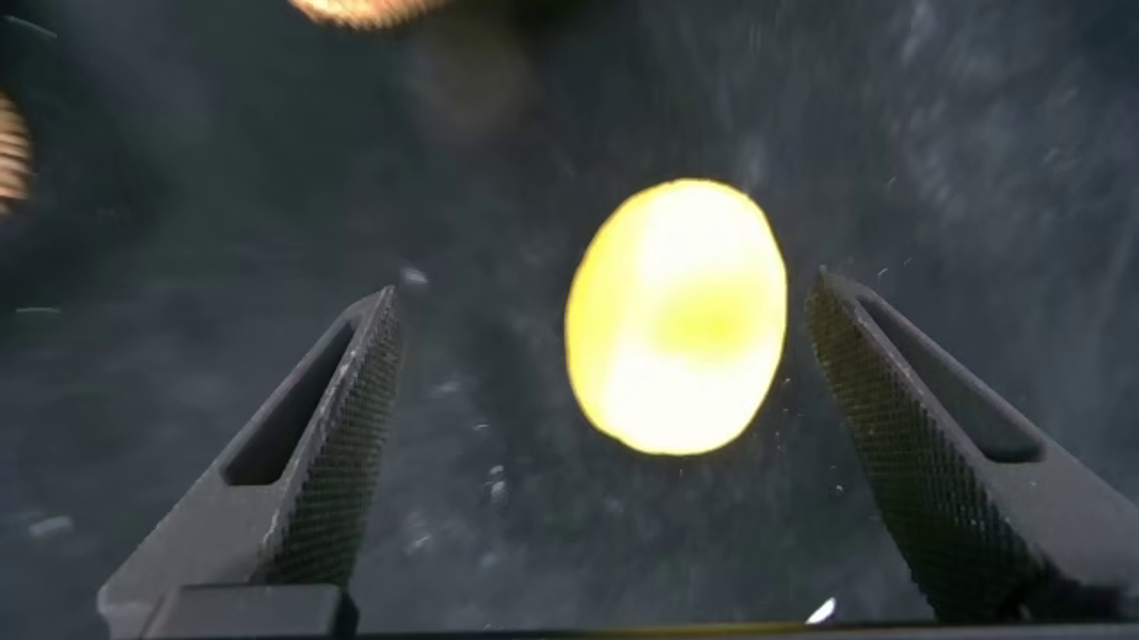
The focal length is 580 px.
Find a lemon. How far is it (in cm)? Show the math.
Location: (678, 290)
Edge pixels: (676, 182), (676, 454)
Apparent size = 454 - 182 = 272 px
Actual size: about 7.9 cm
Depth = focal length * actual size / apparent size = 580 * 7.9 / 272 = 16.8 cm
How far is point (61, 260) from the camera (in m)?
0.155
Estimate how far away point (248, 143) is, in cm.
16.6
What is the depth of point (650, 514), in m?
0.209
